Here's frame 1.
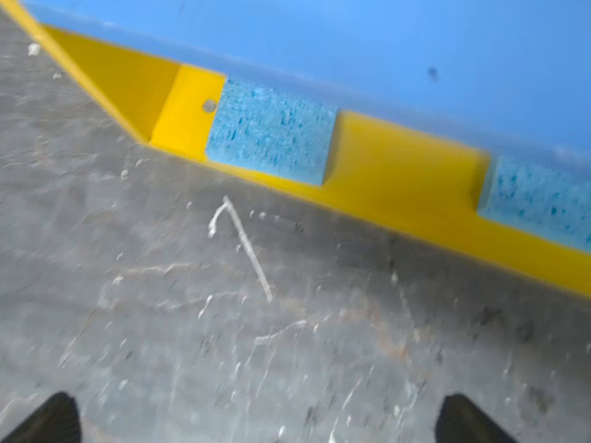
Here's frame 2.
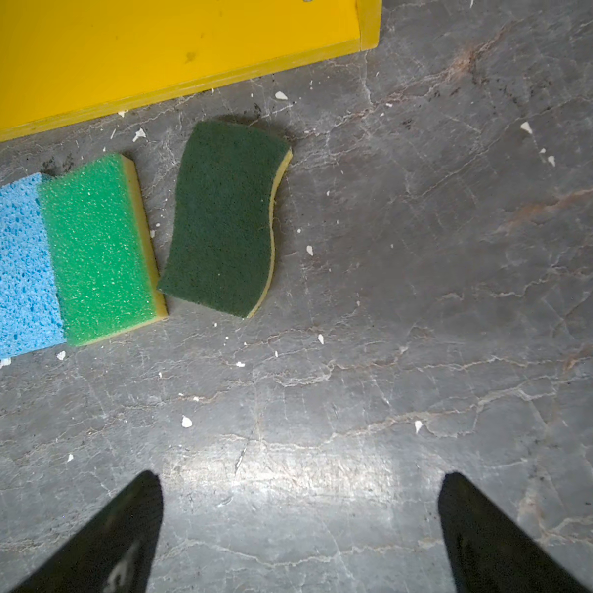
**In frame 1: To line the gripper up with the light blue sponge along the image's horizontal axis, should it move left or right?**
Right.

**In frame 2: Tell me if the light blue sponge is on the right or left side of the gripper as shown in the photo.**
Left.

